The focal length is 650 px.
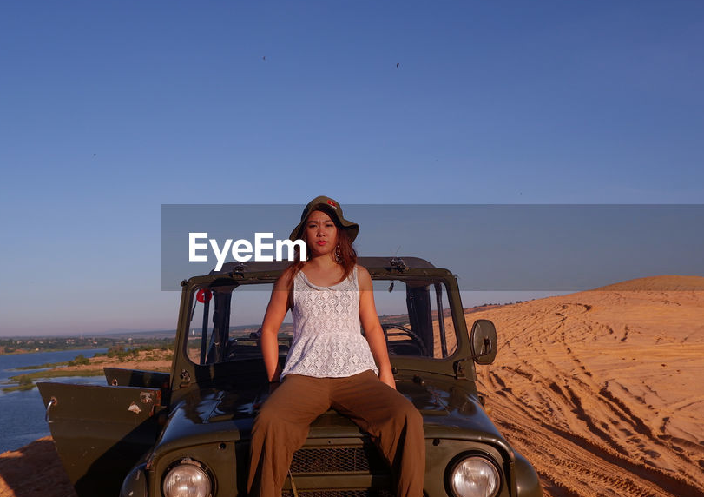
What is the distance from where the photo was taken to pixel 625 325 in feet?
65.8

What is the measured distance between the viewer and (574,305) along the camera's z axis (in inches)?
1016

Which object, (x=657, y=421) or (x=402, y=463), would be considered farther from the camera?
(x=657, y=421)

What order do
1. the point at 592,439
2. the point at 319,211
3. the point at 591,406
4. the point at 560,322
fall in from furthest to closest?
1. the point at 560,322
2. the point at 591,406
3. the point at 592,439
4. the point at 319,211

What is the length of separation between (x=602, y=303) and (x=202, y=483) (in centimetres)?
2471

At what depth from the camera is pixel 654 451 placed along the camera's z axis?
787 cm

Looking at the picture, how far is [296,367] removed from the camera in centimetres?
336

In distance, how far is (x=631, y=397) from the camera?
1132 cm

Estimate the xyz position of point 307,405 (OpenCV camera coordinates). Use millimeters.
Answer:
(-212, 745, 3089)

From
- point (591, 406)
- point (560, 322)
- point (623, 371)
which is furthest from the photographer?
point (560, 322)

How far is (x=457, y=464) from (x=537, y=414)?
801 cm

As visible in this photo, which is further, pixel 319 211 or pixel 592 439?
pixel 592 439

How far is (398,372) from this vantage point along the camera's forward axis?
4348 mm

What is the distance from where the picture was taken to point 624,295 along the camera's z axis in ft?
92.6

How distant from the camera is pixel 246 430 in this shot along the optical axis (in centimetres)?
304

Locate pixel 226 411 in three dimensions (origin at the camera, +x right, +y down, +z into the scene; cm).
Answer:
(-67, 87, 345)

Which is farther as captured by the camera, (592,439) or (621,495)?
(592,439)

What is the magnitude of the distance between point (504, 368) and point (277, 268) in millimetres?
11393

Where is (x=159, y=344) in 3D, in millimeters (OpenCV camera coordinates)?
(-12406, 6192, 41496)

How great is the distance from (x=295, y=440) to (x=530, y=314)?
23.6 m

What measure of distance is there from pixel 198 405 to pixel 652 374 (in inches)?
466

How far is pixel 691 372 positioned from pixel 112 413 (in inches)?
493

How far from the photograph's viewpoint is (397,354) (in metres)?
4.63
